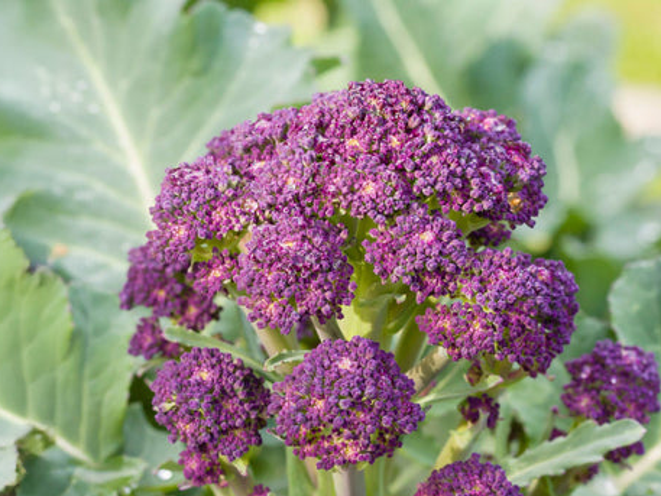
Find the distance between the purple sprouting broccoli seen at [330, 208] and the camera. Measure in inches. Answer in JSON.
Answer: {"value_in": 14.6}
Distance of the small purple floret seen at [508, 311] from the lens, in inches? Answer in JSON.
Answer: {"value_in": 14.4}
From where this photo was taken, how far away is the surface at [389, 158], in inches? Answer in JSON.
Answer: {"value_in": 14.8}
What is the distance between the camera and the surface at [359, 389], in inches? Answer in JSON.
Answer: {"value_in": 14.0}
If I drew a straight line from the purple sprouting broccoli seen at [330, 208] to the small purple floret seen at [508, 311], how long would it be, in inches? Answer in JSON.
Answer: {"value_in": 2.1}
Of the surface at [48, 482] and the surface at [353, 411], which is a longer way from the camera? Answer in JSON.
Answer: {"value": "surface at [48, 482]"}
